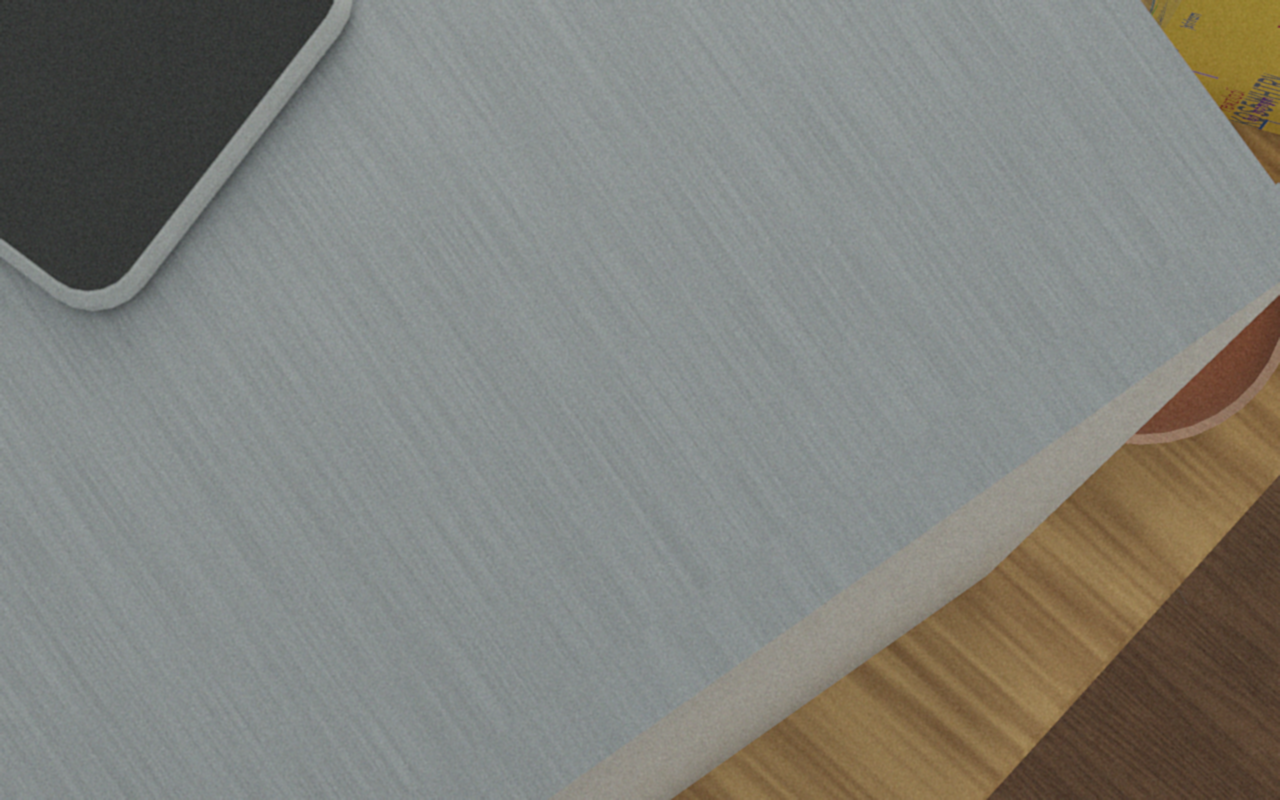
Find which of the surface at [1271, 684] and the surface at [217, 136] lies farther from the camera.
Answer:
The surface at [1271, 684]
Please tell me the depth of the surface at [297, 155] as seen from the camera. [centimetres]
Answer:
65.2 cm
Has the surface at [612, 366] got more than 100 cm of space between it and the camera?
Answer:
No
Which is closest to the camera between the surface at [1272, 495] and the surface at [15, 248]?
Answer:
The surface at [15, 248]
